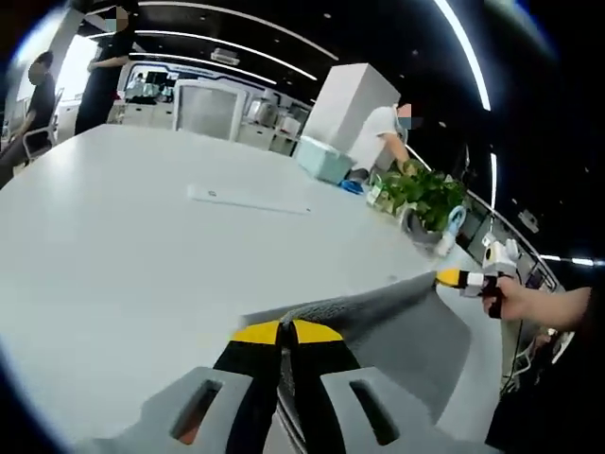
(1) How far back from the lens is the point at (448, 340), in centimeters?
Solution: About 20.6 cm from the camera.
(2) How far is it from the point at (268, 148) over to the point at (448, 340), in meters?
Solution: 2.715 m
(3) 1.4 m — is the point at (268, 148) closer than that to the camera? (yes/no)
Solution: No.
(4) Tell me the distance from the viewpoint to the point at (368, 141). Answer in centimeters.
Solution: That's 133.9 cm.
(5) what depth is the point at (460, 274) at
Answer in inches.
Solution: Its depth is about 9.7 in.
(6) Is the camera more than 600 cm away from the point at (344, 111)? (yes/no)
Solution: No.
